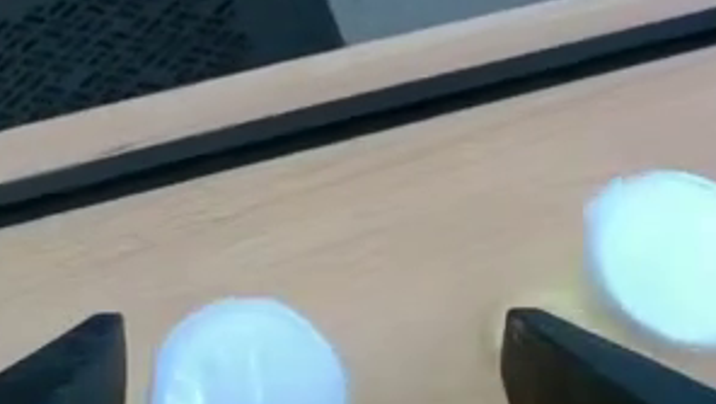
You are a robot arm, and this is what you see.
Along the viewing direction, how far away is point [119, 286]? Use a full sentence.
Measured from the camera, point [119, 286] is 16.6cm away.
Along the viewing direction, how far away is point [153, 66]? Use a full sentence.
Measured from the camera, point [153, 66] is 53.2cm away.
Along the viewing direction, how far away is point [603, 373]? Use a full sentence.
Measured from the camera, point [603, 373] is 8.6cm away.
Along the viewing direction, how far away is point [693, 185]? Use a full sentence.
Measured from the camera, point [693, 185] is 12.4cm away.
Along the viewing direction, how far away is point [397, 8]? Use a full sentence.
Measured from the camera, point [397, 8] is 121.6cm away.
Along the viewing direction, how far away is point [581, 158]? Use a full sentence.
Measured from the camera, point [581, 158] is 19.5cm away.
